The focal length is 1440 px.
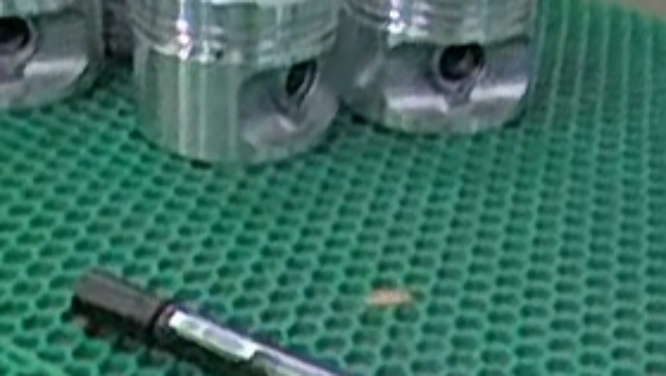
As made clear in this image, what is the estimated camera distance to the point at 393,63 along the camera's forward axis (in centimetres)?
57.1

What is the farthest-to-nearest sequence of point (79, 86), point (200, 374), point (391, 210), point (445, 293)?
point (79, 86) → point (391, 210) → point (445, 293) → point (200, 374)

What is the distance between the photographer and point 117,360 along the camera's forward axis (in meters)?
0.43

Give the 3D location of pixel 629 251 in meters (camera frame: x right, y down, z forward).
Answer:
(0.105, 0.022, 0.506)

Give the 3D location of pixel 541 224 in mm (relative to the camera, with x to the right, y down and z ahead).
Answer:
(76, 13, 522)

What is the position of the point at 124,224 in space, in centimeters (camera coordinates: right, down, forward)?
(-7.2, 1.3, 50.3)

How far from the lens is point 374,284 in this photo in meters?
0.47

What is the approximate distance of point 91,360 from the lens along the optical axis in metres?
0.44

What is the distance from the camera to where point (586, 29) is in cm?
65.6

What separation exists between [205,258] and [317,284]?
4.0 centimetres

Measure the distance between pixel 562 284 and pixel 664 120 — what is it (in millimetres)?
131

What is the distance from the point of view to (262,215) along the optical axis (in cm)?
51.6

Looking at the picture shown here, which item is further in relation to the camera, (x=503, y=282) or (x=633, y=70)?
(x=633, y=70)

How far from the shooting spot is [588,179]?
554mm

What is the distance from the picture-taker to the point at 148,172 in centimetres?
53.7

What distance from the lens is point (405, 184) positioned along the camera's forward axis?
1.775 feet

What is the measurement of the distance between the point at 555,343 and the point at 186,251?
0.422 feet

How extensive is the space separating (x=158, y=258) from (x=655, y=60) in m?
0.26

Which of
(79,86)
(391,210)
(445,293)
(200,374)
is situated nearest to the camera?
(200,374)

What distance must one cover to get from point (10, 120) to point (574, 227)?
0.732 ft

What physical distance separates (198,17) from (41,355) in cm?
16.0

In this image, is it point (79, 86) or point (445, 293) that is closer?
point (445, 293)
